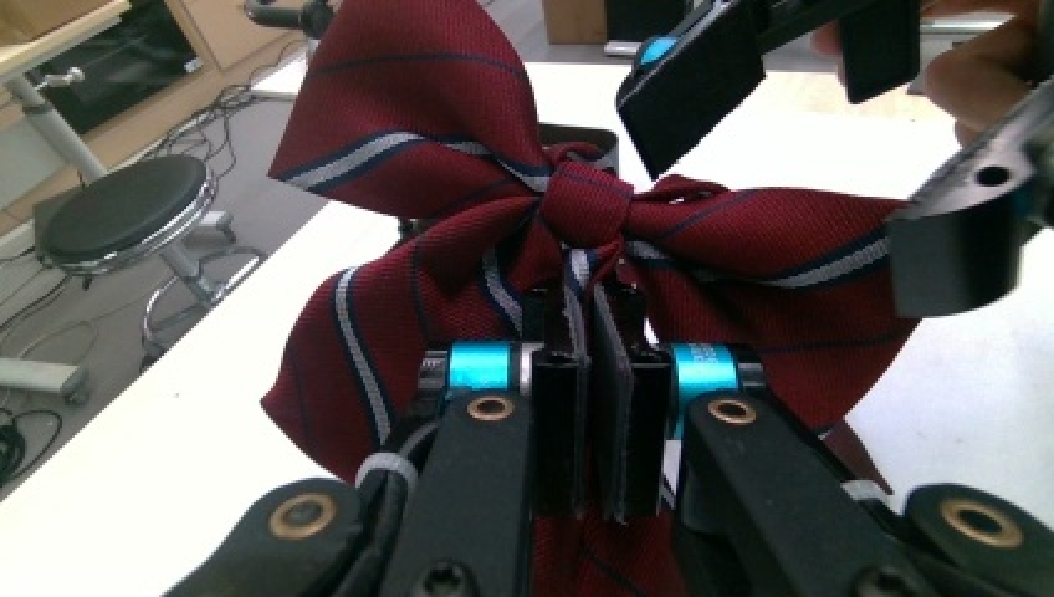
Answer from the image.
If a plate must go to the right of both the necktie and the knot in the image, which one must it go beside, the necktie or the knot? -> The necktie.
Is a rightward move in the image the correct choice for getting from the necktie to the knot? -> No.
